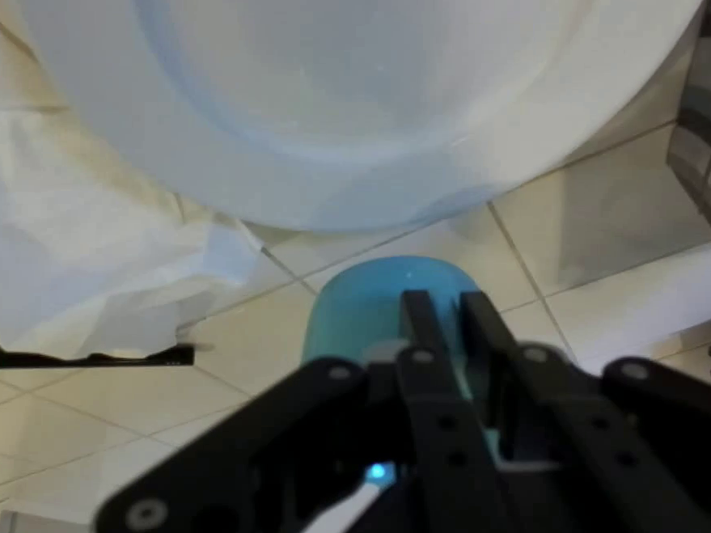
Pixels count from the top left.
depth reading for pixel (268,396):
4.4 inches.
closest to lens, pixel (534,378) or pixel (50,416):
Pixel (534,378).
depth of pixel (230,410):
18.3 inches.
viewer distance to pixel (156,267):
10.0 inches.
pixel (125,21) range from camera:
7.1 inches.
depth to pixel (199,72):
8.1 inches.
